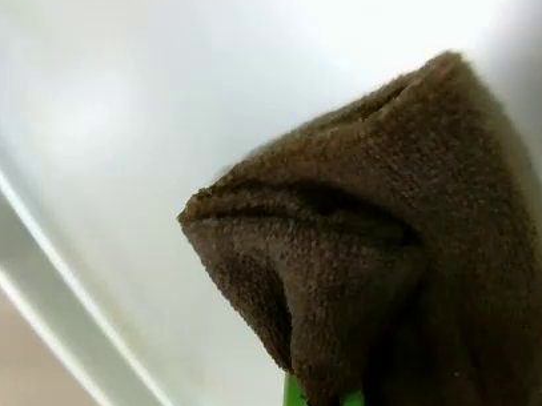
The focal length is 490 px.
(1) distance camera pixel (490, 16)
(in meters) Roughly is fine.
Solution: 0.09 meters
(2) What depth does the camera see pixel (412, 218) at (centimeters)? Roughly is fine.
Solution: 11 centimeters
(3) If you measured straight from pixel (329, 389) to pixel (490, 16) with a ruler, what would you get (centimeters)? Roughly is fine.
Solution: 9 centimeters
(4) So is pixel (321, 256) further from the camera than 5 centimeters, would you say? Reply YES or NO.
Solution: YES
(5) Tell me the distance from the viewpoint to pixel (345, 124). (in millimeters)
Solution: 109 millimeters
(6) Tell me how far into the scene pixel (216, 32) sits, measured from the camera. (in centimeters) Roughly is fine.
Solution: 12 centimeters
